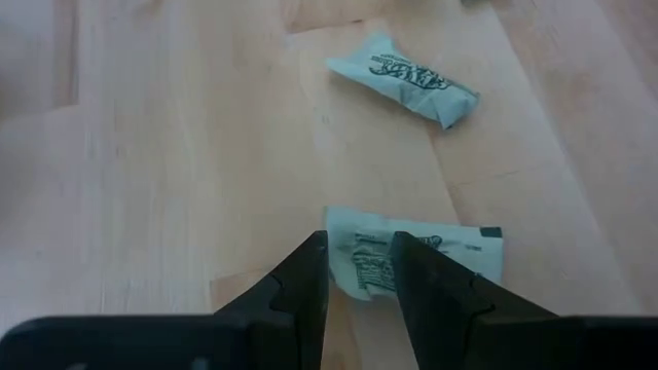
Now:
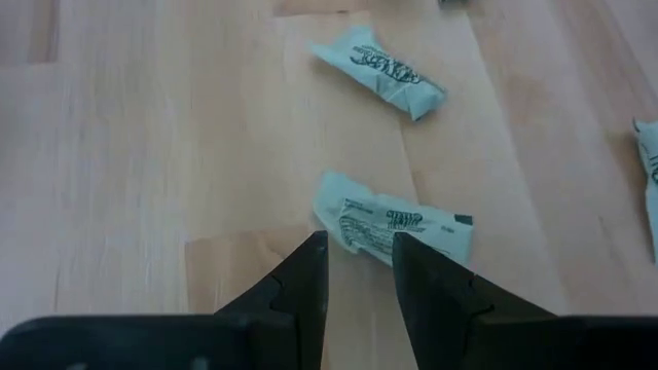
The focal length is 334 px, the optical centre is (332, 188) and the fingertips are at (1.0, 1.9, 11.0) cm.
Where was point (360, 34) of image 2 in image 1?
[378, 42]
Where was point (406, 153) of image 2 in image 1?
[439, 166]
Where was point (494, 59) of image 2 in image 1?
[528, 52]
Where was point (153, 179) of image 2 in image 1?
[173, 214]
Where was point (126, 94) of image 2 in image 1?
[144, 129]
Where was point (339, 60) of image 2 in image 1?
[358, 72]
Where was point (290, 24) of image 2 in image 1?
[304, 40]
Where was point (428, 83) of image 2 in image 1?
[457, 88]
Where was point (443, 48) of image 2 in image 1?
[470, 47]
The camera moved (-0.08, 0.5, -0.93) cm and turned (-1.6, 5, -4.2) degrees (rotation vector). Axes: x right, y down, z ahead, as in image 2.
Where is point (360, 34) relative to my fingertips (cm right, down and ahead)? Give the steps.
Same point in image 1: (378, 42)
Lens distortion: small
Corrected for the turn = (378, 42) rotated by (1.6, -5, 4.2) degrees = (360, 35)
Parallax in y = 35 − 34 = 1 px, too small to triangulate
Depth by eye ≈ 14.5 cm
Right of the camera = (x − centre x) × depth / focal length = (360 − 332) × 14.5 / 334 = 1.2 cm
Down from the camera = (y − centre y) × depth / focal length = (34 − 188) × 14.5 / 334 = -6.7 cm
From the fingertips = (right, down, depth) − fingertips = (1.2, -6.7, 14.5) − (1.0, 1.9, 11.0) = (0.2, -8.6, 3.5) cm
Between the fingers? no
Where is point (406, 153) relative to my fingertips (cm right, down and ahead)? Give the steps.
Same point in image 1: (439, 166)
Lens distortion: small
Corrected for the turn = (439, 166) rotated by (1.6, -5, 4.2) degrees = (409, 164)
Parallax in y = 164 − 153 = 11 px
Pixels from centre = 164 − 188 = -24 px
Depth = (focal length × move down − pixels from centre × move ahead) / parallax = (334 × 0.5 − (-24) × (-0.93)) / 11 = (167 − 22.32) / 11 = 144.68 / 11 = 13.2 cm
Right of the camera = (x − centre x) × depth / focal length = (406 − 332) × 13.2 / 334 = 2.9 cm
Down from the camera = (y − centre y) × depth / focal length = (153 − 188) × 13.2 / 334 = -1.4 cm
From the fingertips = (right, down, depth) − fingertips = (2.9, -1.4, 13.2) − (1.0, 1.9, 11.0) = (1.9, -3.3, 2.2) cm
Between the fingers? no
